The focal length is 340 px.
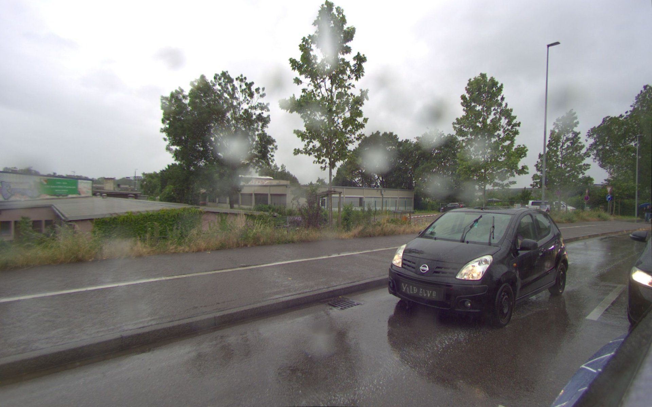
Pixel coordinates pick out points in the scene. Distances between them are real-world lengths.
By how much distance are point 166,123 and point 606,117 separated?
183 ft

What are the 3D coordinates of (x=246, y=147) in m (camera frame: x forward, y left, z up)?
(37.24, 8.34, 5.61)

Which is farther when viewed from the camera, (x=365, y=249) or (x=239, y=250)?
(x=365, y=249)

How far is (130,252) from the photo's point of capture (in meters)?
7.13

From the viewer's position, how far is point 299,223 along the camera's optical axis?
11.9m

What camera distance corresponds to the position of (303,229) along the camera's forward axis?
11.8 meters

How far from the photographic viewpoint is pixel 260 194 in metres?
52.9

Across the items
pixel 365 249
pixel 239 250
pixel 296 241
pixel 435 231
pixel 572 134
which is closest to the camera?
pixel 435 231

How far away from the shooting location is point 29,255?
20.0 feet

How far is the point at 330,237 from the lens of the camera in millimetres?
11179

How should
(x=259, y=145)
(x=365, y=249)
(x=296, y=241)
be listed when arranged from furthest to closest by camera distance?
(x=259, y=145) → (x=296, y=241) → (x=365, y=249)

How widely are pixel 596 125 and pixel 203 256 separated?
64.6 m

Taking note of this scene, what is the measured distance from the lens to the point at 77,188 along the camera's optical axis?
46.6 metres

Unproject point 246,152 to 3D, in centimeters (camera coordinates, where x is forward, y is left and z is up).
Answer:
(3566, 794, 483)

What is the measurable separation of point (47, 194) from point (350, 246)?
51143mm

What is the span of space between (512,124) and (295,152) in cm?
1441

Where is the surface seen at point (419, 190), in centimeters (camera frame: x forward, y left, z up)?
(6131, -1776, 161)

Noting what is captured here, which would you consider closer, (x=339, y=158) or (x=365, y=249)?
(x=365, y=249)

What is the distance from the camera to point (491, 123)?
20264 millimetres

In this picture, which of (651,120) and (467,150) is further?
(651,120)

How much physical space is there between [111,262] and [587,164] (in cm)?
3267

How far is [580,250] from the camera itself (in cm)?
1102

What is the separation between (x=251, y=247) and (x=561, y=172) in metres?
29.8
